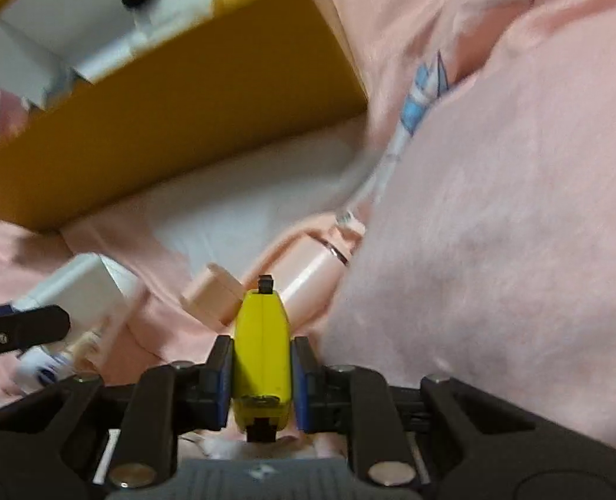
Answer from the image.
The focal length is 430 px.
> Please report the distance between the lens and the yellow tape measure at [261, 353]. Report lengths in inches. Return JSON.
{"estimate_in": 5.2}
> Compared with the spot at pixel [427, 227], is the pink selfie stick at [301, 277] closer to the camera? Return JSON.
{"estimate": false}
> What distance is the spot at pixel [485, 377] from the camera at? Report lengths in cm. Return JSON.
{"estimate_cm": 10.3}
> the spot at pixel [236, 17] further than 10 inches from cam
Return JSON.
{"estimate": false}
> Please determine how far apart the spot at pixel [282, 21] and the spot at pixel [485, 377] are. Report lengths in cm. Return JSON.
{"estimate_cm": 16.0}
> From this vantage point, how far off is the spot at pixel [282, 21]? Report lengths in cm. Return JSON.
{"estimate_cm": 17.5}
